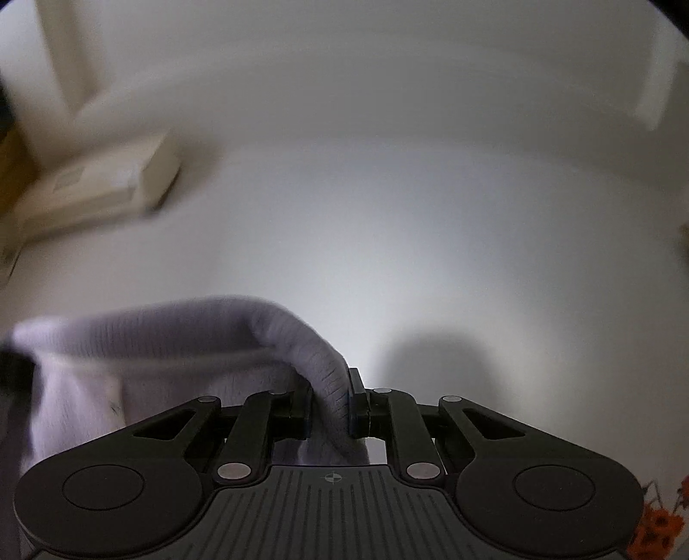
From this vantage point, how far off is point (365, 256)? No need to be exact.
39 cm.
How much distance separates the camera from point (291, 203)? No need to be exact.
44 cm.
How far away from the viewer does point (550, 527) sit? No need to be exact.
3 cm.
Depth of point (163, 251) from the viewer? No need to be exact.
43 cm.
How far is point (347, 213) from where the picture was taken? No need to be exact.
42 cm.
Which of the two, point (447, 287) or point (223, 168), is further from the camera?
Point (223, 168).
